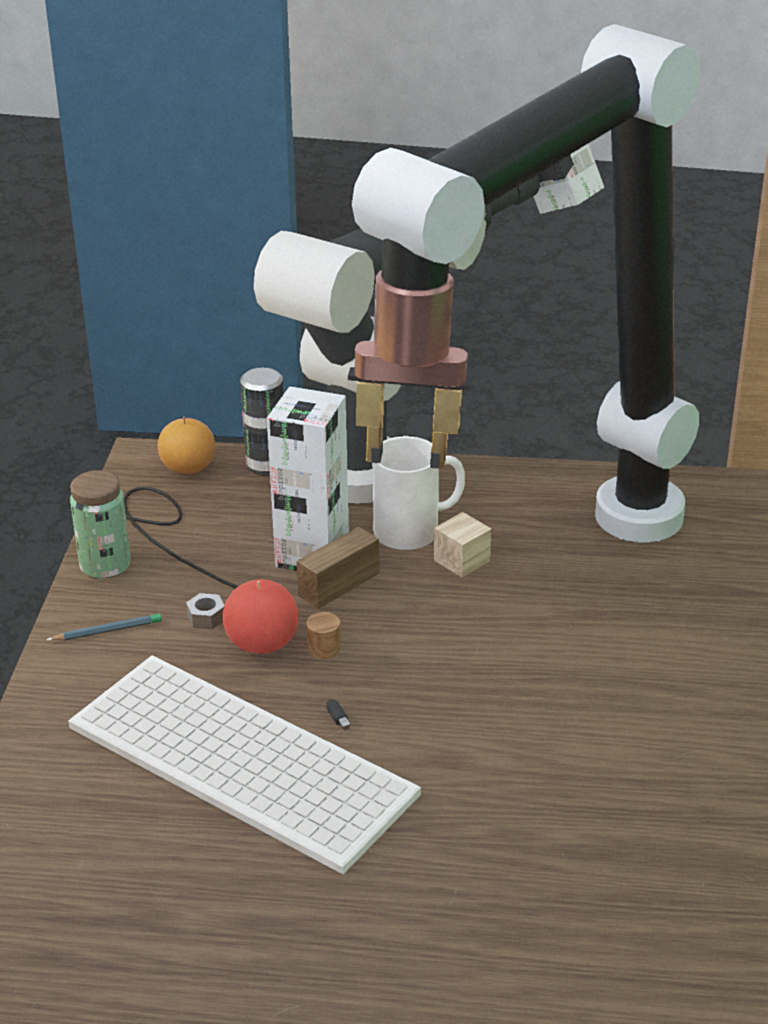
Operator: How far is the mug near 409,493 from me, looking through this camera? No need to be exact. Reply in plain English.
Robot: 2.0m or so.
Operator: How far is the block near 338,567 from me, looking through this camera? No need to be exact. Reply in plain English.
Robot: 1.9m or so.
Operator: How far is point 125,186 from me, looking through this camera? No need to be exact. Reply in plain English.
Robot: 3.6m or so.
